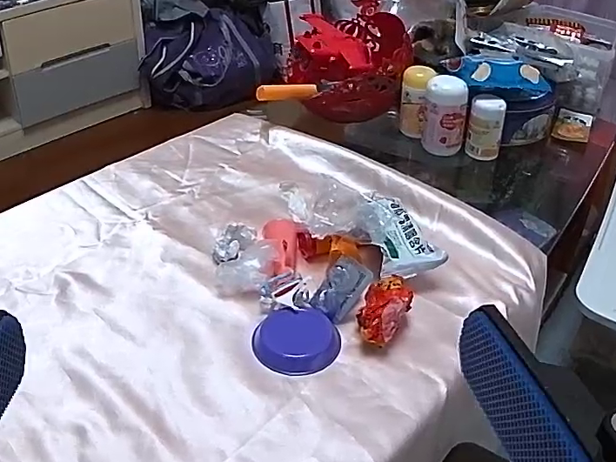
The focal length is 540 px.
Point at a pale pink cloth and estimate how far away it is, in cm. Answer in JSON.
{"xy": [90, 437], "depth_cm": 36.2}
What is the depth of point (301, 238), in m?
0.547
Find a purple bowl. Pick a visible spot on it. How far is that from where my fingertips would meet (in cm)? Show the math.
Where the fingertips would meet: at (246, 302), depth ≈ 13.1 cm
Purple bowl: at (297, 342), depth ≈ 43.1 cm
Ahead = object depth - fingertip depth = 43.1 - 13.1 = 30.0 cm
Right of the fingertips ≈ 4.2 cm
Down from the fingertips ≈ 11.6 cm
Distance = √(ahead² + right² + down²) = √(30.0² + 4.2² + 11.6²) = 32.4 cm
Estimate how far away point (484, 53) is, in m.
0.768
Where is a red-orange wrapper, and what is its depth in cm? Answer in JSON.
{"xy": [384, 311], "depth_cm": 41.5}
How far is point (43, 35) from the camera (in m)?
1.568
